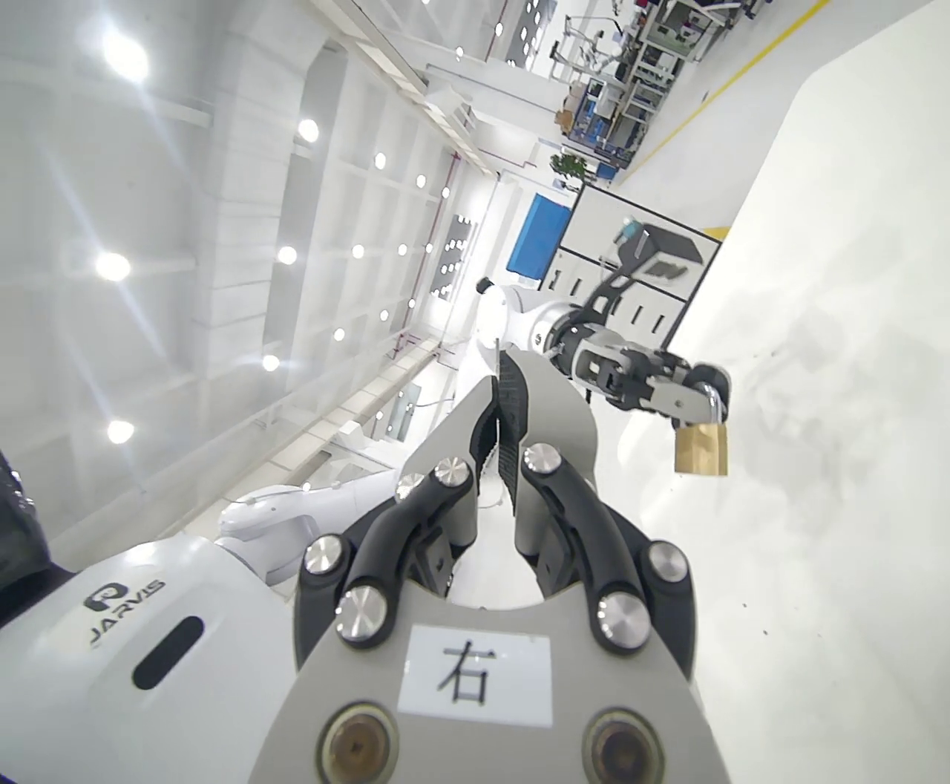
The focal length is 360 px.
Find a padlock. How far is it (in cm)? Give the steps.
Location: (701, 448)
Endpoints: (675, 449), (727, 449)
Size in pixels = 727 − 675 = 52 px
Real size ≈ 3.4 cm
Depth = focal length × real size / size in pixels = 360 × 3.4 / 52 = 23.5 cm
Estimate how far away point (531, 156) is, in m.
5.64
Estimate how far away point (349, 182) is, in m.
4.10
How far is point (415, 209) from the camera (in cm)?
553.4
